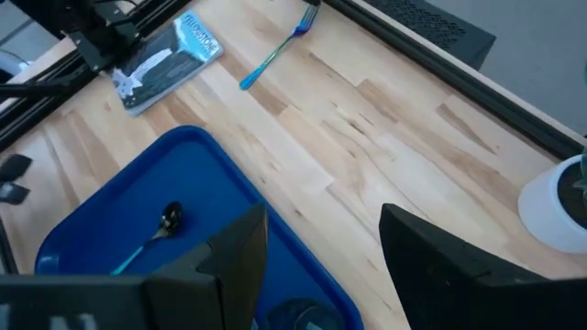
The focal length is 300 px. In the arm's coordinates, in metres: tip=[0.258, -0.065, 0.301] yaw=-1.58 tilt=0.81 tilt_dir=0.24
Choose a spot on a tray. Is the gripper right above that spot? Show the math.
Tray: pixel (184, 170)
Going straight down, the gripper lands at: (367, 278)
Offset right in the image ≈ -0.286 m
Offset up in the image ≈ 0.173 m
Image right, in the arm's axes = (cos(yaw), sin(yaw)) = (cos(-1.58), sin(-1.58)) = (-0.009, -1.000)
Image up, in the arm's axes = (-sin(yaw), cos(yaw)) = (1.000, -0.009)
Move = offset right × image right + offset up × image up = -0.286 × (-0.009, -1.000) + 0.173 × (1.000, -0.009) = (0.176, 0.284) m
Goal = tip + move = (0.258, -0.065) + (0.176, 0.284) = (0.434, 0.219) m
Length of the move = √(0.176² + 0.284²) = 0.334 m
Lined up (within 0.02 m)? 0.334 ≥ 0.02, so no
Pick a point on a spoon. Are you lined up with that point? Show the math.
Spoon: pixel (171, 211)
Going straight down, the gripper lands at: (367, 278)
Offset right in the image ≈ -0.285 m
Offset up in the image ≈ 0.098 m
Image right, in the arm's axes = (cos(yaw), sin(yaw)) = (cos(-1.58), sin(-1.58)) = (-0.009, -1.000)
Image up, in the arm's axes = (-sin(yaw), cos(yaw)) = (1.000, -0.009)
Move = offset right × image right + offset up × image up = -0.285 × (-0.009, -1.000) + 0.098 × (1.000, -0.009) = (0.101, 0.284) m
Goal = tip + move = (0.258, -0.065) + (0.101, 0.284) = (0.359, 0.219) m
Length of the move = √(0.101² + 0.284²) = 0.301 m
Lined up (within 0.02 m)? 0.301 ≥ 0.02, so no
